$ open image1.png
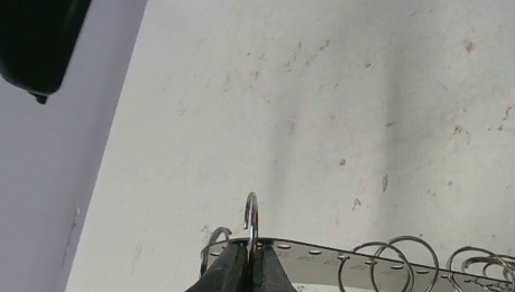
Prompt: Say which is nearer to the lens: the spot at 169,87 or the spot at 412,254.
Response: the spot at 412,254

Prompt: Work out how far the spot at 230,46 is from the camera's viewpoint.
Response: 56.6 cm

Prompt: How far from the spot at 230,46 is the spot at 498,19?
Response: 32.8 cm

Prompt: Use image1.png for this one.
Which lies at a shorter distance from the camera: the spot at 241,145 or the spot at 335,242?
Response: the spot at 335,242

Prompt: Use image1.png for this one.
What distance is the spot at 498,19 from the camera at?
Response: 28.9 cm

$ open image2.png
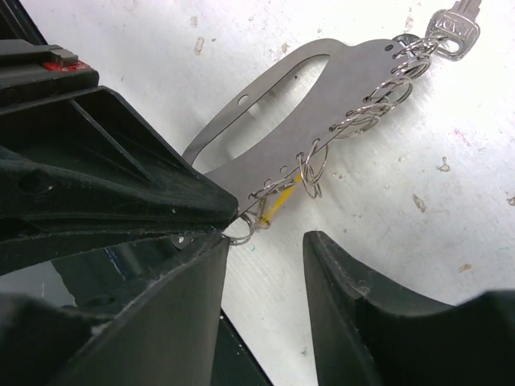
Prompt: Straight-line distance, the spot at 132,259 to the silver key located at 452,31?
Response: 27.2 cm

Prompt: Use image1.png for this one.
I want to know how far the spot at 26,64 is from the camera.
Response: 11.5 cm

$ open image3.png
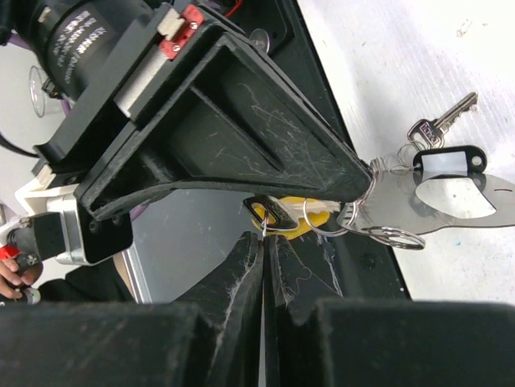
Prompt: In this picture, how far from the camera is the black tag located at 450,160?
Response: 24.4 cm

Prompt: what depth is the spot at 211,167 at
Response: 15.9 cm

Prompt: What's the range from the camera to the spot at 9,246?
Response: 19.5 cm

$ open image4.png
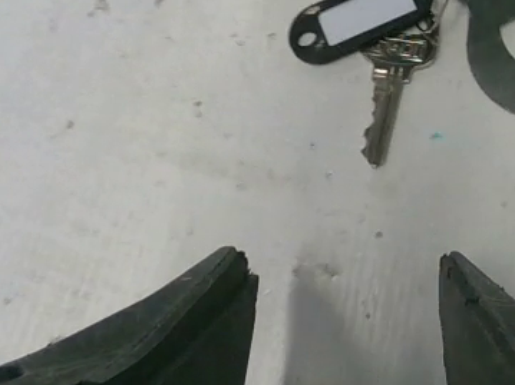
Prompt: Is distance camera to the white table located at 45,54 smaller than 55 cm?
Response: yes

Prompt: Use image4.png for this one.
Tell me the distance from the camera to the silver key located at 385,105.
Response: 18.7 cm

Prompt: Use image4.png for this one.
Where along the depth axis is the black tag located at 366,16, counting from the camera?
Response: 19.7 cm

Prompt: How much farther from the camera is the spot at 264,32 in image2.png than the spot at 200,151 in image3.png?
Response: 5.9 cm

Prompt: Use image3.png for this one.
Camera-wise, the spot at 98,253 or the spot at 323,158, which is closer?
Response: the spot at 323,158

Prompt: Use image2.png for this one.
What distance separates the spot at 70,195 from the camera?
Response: 11.5 cm

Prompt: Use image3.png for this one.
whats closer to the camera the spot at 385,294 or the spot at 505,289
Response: the spot at 505,289

